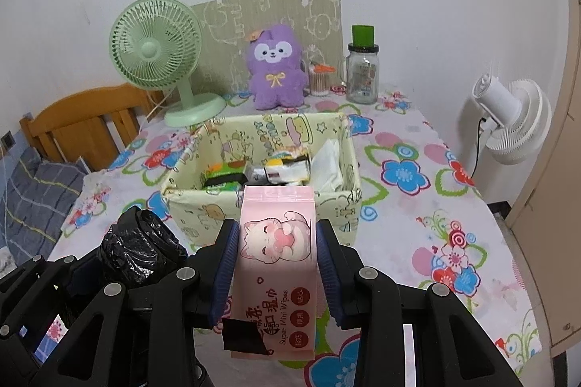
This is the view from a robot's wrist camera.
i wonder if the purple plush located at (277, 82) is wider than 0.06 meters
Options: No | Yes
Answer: Yes
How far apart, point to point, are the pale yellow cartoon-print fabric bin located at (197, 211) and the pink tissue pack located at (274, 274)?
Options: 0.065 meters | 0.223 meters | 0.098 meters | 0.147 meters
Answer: 0.147 meters
